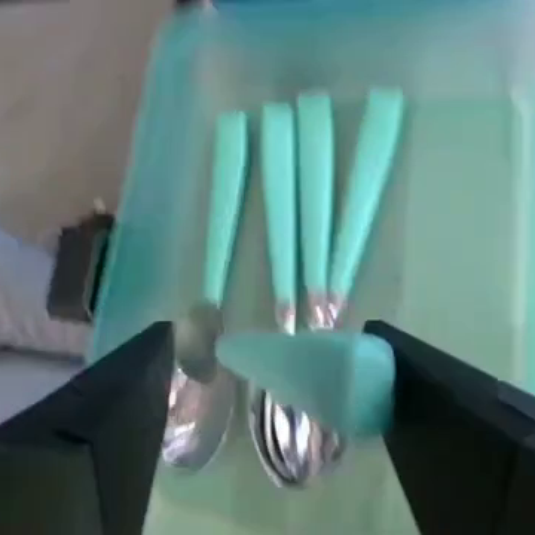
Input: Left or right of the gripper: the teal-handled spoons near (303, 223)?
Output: right
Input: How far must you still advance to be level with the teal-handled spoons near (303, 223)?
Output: 0.141 m
